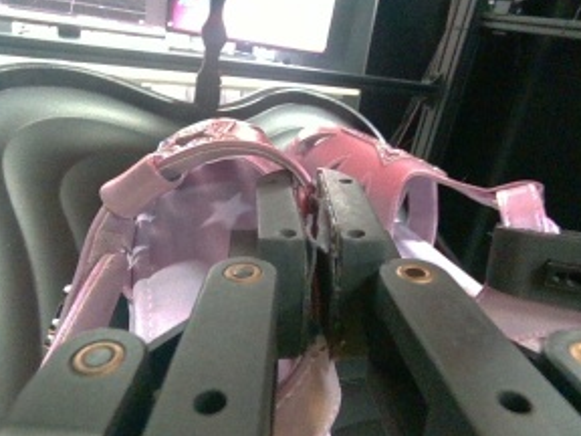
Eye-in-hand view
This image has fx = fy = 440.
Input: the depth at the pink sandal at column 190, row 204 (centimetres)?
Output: approx. 14.5 centimetres
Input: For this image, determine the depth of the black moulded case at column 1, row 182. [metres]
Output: approx. 0.188 metres
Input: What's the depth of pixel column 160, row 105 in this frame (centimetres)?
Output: approx. 25.2 centimetres
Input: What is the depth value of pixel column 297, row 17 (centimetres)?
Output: approx. 159.7 centimetres
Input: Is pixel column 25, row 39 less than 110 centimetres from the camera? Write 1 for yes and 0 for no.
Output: 1
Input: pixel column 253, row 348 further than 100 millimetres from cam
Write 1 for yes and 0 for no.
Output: 0
